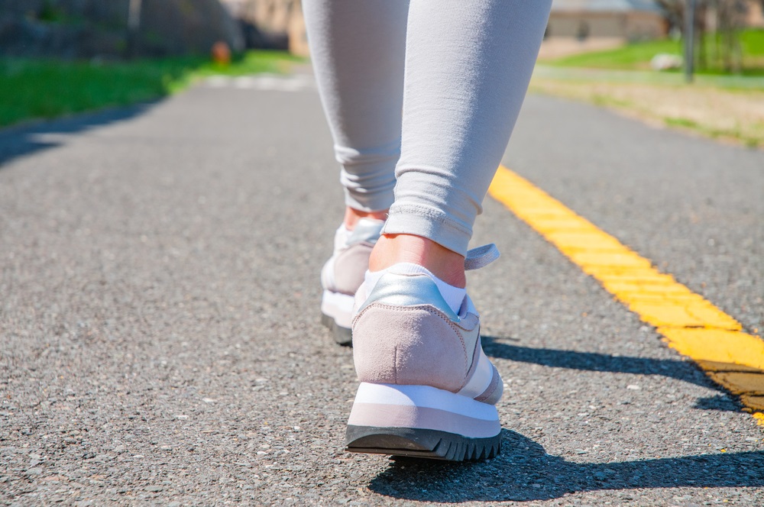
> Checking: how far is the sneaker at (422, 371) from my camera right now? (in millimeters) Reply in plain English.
Looking through the camera, the sneaker at (422, 371) is about 718 mm away.
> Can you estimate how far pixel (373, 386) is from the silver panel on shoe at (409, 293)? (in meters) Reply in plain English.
The actual distance between the silver panel on shoe at (409, 293) and pixel (373, 386) is close to 0.055 m.
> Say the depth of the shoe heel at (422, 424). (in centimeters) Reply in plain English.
The range from the camera to the shoe heel at (422, 424) is 71.2 cm.
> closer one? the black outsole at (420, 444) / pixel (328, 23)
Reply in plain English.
Between pixel (328, 23) and the black outsole at (420, 444), the nearer to the camera turns out to be the black outsole at (420, 444).
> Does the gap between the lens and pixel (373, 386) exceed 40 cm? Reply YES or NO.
YES
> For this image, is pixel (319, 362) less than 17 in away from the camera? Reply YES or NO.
NO
